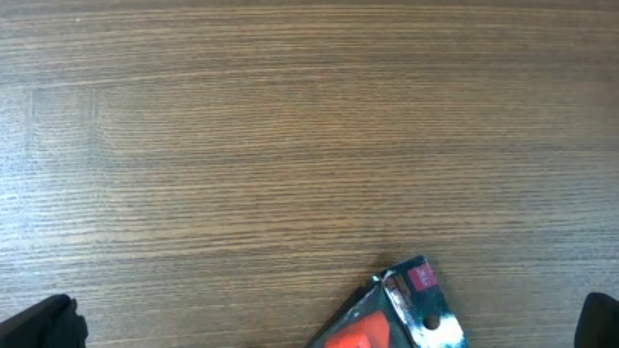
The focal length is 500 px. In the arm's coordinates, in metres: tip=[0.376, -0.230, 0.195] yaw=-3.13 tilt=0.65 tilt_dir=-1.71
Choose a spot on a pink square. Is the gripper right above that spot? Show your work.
Pink square: at (423, 275)
Going straight down, the gripper lands at: (286, 265)
Offset right in the image ≈ 0.079 m
Offset up in the image ≈ -0.004 m
Image right, in the arm's axes = (cos(yaw), sin(yaw)) = (cos(-3.13), sin(-3.13)) = (-1.000, -0.012)
Image up, in the arm's axes = (-sin(yaw), cos(yaw)) = (0.012, -1.000)
Move = offset right · image right + offset up · image up = 0.079 · (-1.000, -0.012) + (-0.004) · (0.012, -1.000) = (-0.079, 0.003) m
New position = tip + move = (0.376, -0.230) + (-0.079, 0.003) = (0.297, -0.227) m
Distance to move = √((-0.079)² + 0.003²) = 0.079 m
Lined up (within 0.02 m)? 0.079 ≥ 0.02, so no
